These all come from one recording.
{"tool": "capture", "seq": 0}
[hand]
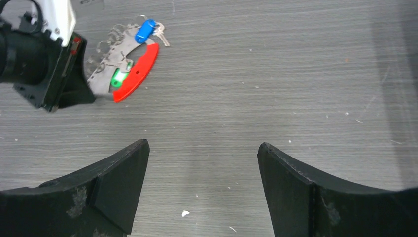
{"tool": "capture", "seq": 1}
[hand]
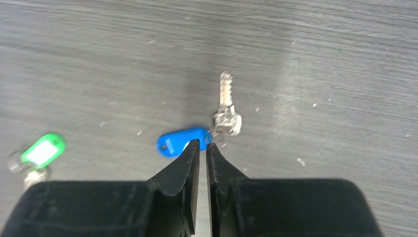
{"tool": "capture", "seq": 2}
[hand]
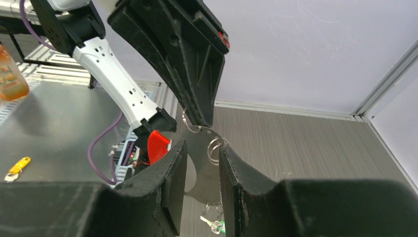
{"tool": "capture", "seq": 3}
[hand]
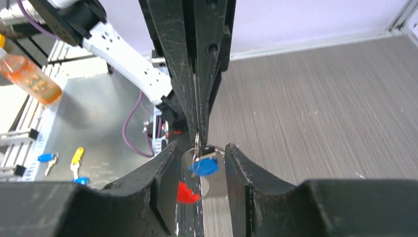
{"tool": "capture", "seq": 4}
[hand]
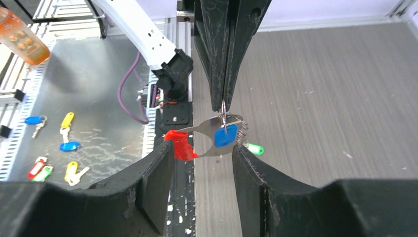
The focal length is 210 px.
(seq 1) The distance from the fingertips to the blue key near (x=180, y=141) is 0.038 m.
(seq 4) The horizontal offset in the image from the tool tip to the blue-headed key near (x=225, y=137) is 0.020 m right.
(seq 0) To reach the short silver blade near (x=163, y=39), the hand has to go left.
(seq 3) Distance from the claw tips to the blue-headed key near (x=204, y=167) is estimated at 0.049 m.
